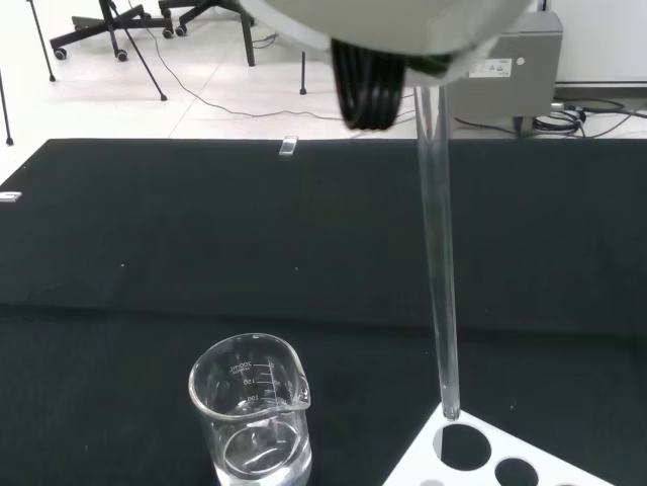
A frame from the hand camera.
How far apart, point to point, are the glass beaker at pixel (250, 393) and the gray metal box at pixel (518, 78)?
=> 76.1 inches
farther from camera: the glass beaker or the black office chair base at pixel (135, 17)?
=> the black office chair base
